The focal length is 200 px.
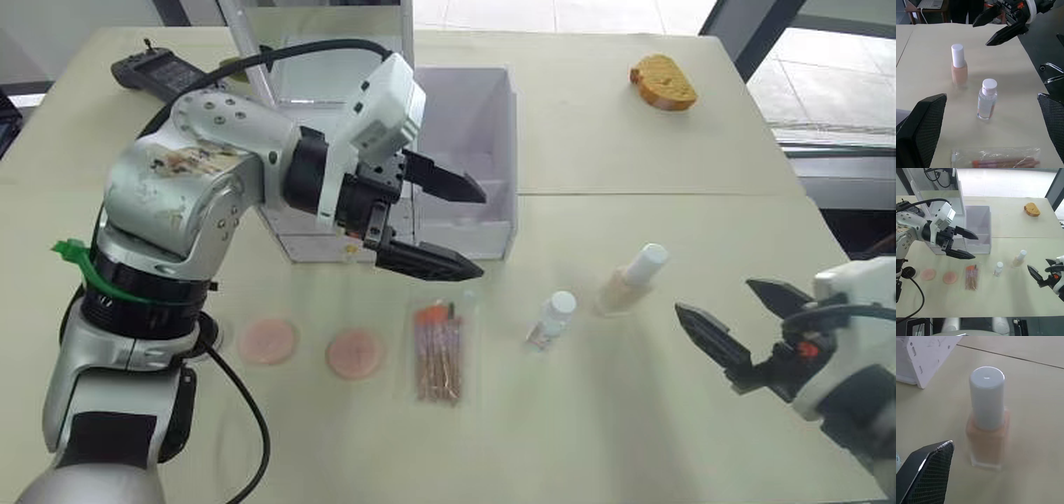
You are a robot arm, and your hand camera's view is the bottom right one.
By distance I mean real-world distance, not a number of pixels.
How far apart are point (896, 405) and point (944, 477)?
8.60 inches

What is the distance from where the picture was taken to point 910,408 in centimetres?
27.6

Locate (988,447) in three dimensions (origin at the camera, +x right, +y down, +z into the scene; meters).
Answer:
(0.007, 0.024, 0.181)

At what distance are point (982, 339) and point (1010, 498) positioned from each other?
28.8 cm

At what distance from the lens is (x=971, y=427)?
0.553 ft

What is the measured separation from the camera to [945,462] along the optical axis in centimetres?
9.1

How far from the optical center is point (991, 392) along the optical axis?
13.6 cm

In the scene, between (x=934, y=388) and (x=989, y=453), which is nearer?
(x=989, y=453)

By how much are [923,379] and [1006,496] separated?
7.39 inches

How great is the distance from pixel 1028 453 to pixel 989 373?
0.394ft

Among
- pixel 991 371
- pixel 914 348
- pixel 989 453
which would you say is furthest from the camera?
pixel 914 348

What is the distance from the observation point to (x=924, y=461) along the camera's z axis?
0.235 feet

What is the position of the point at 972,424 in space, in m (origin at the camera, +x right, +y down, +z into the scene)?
(-0.006, 0.004, 0.169)

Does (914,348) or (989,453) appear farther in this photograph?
(914,348)

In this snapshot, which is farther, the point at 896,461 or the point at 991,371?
the point at 896,461

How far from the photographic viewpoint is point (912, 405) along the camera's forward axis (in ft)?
0.915

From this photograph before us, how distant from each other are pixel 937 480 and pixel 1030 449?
166 millimetres

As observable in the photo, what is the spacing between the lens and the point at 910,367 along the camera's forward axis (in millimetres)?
263

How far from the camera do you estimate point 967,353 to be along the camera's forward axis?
1.152 feet

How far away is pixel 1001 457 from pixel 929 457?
0.432 ft

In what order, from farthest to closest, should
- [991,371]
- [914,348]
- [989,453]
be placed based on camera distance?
[914,348] → [989,453] → [991,371]

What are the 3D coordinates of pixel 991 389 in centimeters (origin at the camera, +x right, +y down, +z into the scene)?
(0.8, -2.0, 13.4)

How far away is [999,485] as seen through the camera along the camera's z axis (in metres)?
0.204
